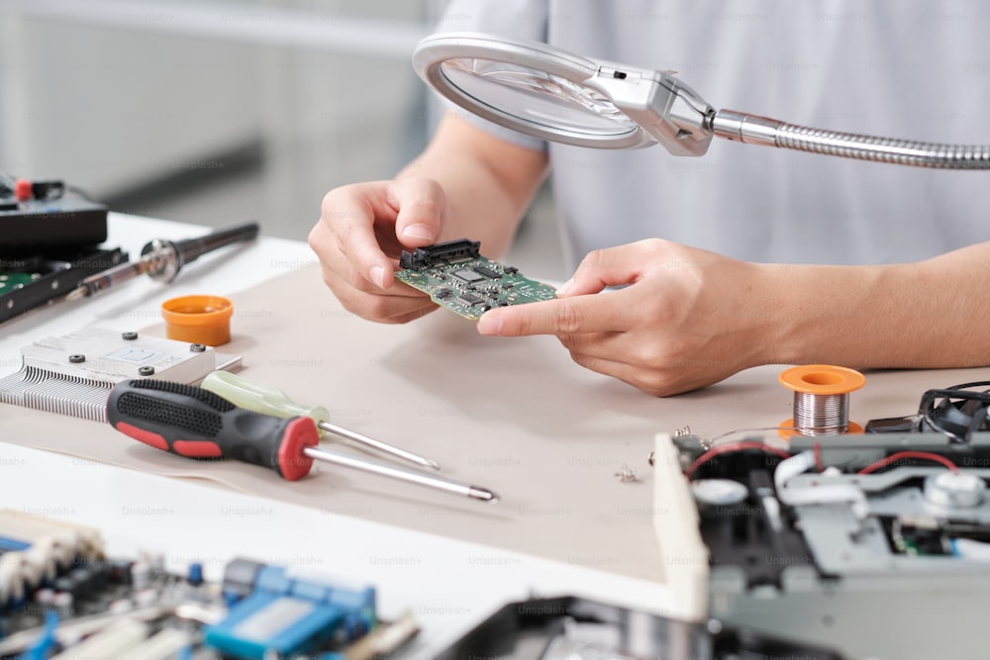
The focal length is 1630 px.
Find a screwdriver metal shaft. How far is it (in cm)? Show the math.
Position in the image: (404, 475)
Endpoints: (303, 449), (497, 497)
Size in pixels = √((497 − 303)² + (497 − 449)²) = 200 px
Actual size ≈ 9.5 cm
Distance = focal length × actual size ÷ size in pixels = 1630 × 9.5 ÷ 200 = 77.4 cm
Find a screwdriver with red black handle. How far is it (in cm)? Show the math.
Position in the image: (241, 432)
Endpoints: (107, 403), (496, 498)
Size in pixels = √((496 − 107)² + (498 − 403)²) = 400 px
Actual size ≈ 19.7 cm
Distance = focal length × actual size ÷ size in pixels = 1630 × 19.7 ÷ 400 = 80.3 cm
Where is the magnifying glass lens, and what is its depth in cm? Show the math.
Position in the image: (535, 95)
Endpoints: (440, 65), (636, 127)
Size in pixels = √((636 − 440)² + (127 − 65)²) = 206 px
Actual size ≈ 10.1 cm
Distance = focal length × actual size ÷ size in pixels = 1630 × 10.1 ÷ 206 = 79.9 cm
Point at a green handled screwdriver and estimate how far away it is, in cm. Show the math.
Position in the image: (293, 409)
Endpoints: (206, 377), (438, 466)
Size in pixels = √((438 − 206)² + (466 − 377)²) = 248 px
Actual size ≈ 12.9 cm
Distance = focal length × actual size ÷ size in pixels = 1630 × 12.9 ÷ 248 = 84.8 cm
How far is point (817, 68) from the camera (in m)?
1.128
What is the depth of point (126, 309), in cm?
105.3
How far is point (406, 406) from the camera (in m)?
0.890
